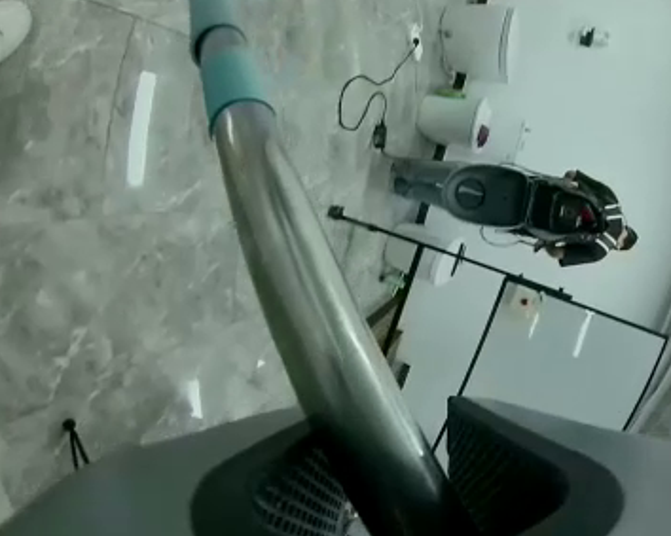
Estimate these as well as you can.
Along the camera's viewing axis, the point at column 431, row 59 is 1.6 m out.
The camera depth at the point at column 626, row 368 is 0.9 m.
In camera coordinates, the point at column 175, row 97 has a depth of 0.6 m.
In the comparison between the point at column 580, row 137 and the point at column 510, row 364, the closer to the camera is the point at column 510, row 364.
Measured from the camera, the point at column 603, row 112 is 1.5 m away.
